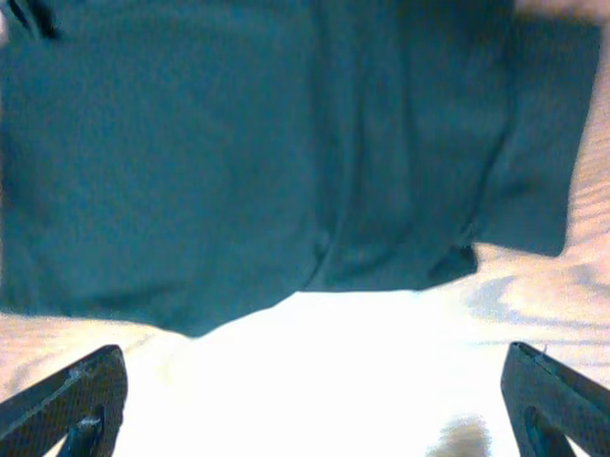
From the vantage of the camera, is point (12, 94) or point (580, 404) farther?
point (12, 94)

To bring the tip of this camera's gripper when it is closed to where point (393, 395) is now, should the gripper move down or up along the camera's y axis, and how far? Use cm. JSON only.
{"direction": "down", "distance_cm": 11.7}

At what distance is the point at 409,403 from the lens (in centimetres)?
36.8

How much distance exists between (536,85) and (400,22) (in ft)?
0.42

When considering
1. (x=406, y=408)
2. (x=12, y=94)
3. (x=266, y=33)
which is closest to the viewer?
(x=406, y=408)

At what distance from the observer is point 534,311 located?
0.34 meters

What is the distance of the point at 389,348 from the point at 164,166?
28.8cm

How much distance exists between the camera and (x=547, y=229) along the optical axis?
334 millimetres

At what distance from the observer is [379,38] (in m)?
0.37

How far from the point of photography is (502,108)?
34.0cm

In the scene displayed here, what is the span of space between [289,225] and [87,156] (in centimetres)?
24.8

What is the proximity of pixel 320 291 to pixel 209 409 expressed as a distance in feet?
0.57

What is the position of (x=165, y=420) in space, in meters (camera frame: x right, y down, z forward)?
(-0.148, 0.205, 0.440)

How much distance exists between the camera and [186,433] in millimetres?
433

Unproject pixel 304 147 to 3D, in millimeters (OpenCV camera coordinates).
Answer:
(0, -76, 389)

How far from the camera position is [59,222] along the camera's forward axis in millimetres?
472

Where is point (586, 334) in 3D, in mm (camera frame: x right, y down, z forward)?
(228, 86, 328)

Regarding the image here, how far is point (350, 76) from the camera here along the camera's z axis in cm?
37.5

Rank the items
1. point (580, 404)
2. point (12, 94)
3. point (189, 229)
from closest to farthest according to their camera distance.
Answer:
point (580, 404) < point (189, 229) < point (12, 94)

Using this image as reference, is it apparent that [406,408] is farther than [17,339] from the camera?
No

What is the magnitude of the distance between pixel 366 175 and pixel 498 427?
24.5 centimetres

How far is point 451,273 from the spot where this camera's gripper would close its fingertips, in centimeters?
28.4

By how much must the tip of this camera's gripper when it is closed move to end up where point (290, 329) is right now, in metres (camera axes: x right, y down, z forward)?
(-0.015, 0.063, 0.303)

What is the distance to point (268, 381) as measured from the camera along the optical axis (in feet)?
1.33

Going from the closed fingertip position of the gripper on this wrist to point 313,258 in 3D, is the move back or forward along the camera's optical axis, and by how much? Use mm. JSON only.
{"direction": "forward", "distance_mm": 291}

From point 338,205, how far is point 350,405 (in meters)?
0.19
